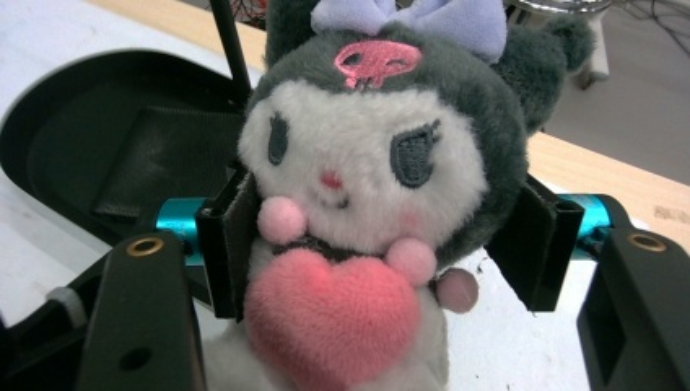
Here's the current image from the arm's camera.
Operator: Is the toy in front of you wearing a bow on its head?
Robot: Yes, a light purple bow.
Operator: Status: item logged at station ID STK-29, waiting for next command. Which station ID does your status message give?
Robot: The status message gives station ID STK-29.
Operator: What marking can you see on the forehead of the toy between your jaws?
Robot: There is a pink skull stitched on its forehead.
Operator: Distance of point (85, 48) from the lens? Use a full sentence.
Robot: Point (85, 48) appears at a camera distance of 34.8 centimeters.
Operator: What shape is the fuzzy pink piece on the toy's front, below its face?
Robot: A heart.
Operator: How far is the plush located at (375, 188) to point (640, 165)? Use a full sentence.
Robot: The actual distance between the plush located at (375, 188) and point (640, 165) is close to 146.4 centimeters.
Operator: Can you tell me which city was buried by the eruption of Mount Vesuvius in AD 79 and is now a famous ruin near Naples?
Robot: Pompeii.
